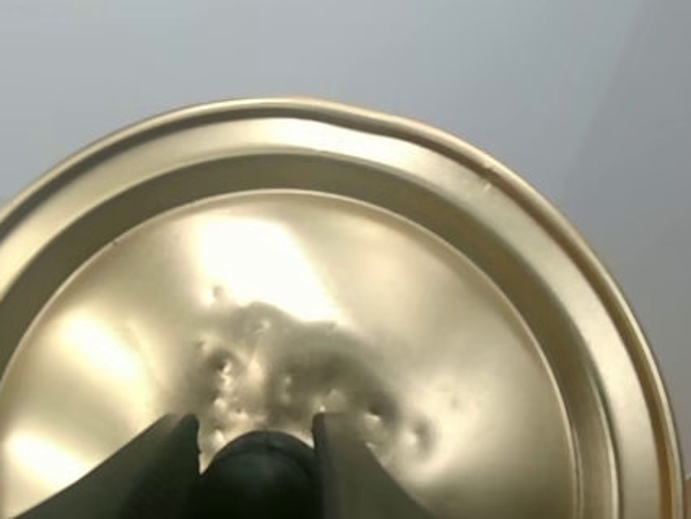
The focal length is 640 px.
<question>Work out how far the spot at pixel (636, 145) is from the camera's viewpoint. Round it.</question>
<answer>Around 23 in</answer>
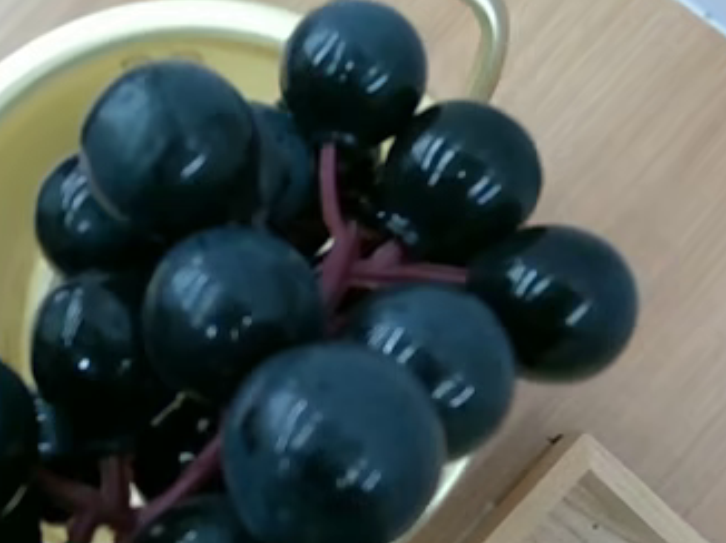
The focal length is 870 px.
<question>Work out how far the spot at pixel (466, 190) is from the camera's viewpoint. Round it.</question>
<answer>Around 5 in</answer>
